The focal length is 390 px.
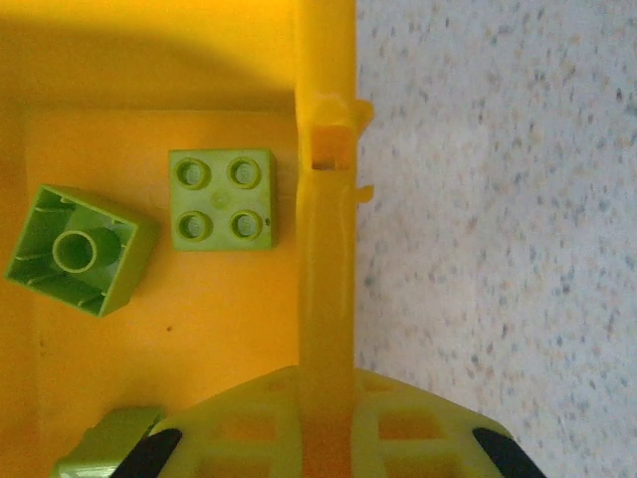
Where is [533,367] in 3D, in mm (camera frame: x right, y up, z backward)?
(82, -48, -149)

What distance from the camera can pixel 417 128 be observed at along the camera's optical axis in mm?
140

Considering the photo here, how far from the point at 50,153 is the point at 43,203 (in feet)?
0.088

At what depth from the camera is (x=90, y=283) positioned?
135 mm

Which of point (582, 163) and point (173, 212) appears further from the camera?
point (582, 163)

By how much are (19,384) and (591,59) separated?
0.237 metres

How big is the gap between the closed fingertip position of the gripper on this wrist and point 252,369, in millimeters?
58

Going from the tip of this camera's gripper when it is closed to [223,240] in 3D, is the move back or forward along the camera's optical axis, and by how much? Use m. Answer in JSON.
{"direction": "forward", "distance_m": 0.029}

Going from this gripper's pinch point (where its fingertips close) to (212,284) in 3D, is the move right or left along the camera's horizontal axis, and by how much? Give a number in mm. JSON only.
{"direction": "left", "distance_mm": 40}

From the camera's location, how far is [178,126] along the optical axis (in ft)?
0.448

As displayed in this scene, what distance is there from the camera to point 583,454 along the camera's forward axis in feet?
0.499

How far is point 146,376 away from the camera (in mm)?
145

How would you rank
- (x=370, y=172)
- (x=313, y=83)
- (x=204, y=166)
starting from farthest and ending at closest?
(x=370, y=172) > (x=204, y=166) > (x=313, y=83)

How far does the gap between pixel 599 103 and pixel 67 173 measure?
0.635 ft

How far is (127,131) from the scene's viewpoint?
0.448 ft

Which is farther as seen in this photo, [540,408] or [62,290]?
[540,408]

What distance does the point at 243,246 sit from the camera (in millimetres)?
122

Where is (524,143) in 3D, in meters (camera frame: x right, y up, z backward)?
(0.074, 0.036, -0.141)

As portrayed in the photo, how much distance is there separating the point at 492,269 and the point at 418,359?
1.73 inches

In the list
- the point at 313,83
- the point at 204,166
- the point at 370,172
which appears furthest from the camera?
the point at 370,172

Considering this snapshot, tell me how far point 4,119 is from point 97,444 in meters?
0.113

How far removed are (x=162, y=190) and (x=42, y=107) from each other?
0.050 m

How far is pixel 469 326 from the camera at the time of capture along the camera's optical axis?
0.147 m

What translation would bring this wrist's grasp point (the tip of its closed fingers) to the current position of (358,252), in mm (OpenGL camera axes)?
(13, 31, -51)

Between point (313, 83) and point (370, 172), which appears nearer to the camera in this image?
point (313, 83)

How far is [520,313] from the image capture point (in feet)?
0.481

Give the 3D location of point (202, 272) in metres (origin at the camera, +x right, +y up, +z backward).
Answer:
(-0.043, -0.011, -0.141)
